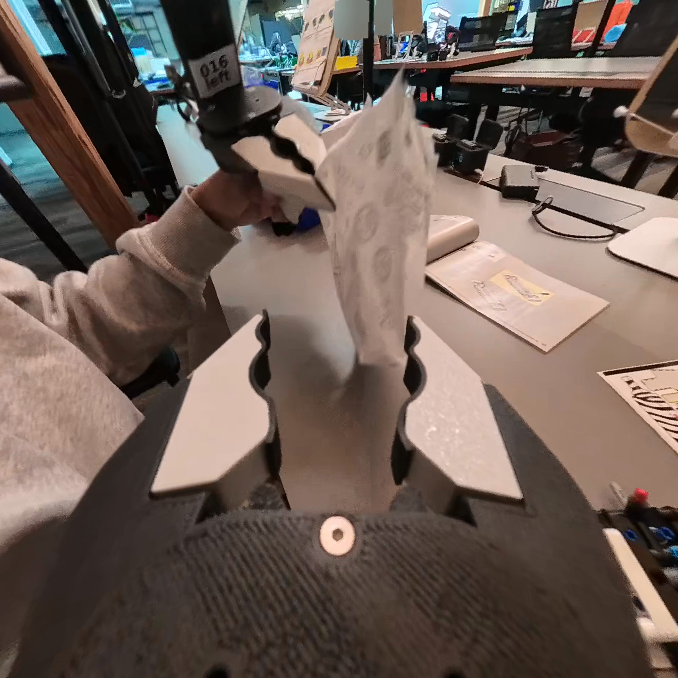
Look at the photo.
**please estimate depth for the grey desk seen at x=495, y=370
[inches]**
11.1 in

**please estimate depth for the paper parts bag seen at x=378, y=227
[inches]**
6.2 in

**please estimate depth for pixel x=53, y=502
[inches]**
6.3 in

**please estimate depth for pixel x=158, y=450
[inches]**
2.7 in

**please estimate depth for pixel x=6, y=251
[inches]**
90.2 in

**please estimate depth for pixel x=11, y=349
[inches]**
8.9 in

